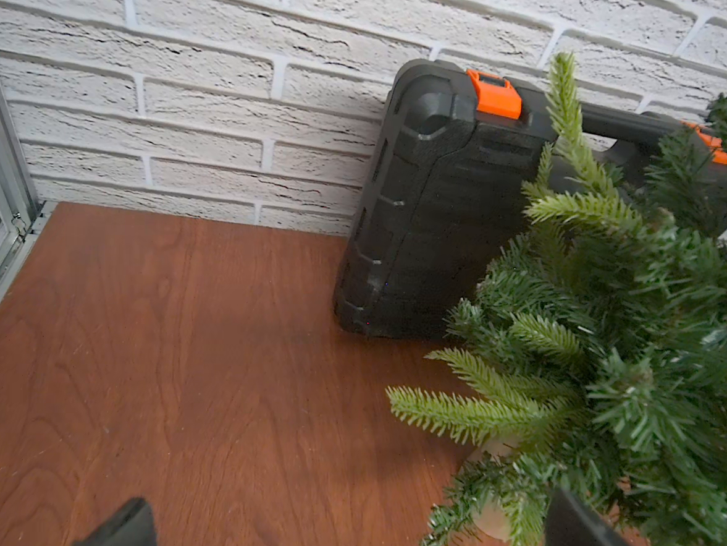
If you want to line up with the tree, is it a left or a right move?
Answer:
right
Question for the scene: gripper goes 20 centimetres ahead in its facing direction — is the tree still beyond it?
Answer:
no
